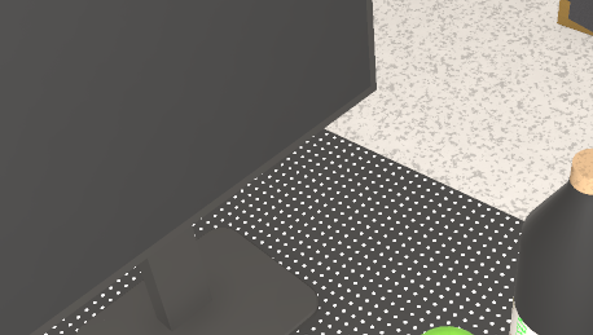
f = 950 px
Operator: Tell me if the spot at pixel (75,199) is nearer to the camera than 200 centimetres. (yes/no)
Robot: Yes
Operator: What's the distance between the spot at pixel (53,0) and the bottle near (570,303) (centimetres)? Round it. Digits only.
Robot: 43
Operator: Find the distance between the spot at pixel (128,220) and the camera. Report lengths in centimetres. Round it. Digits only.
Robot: 82
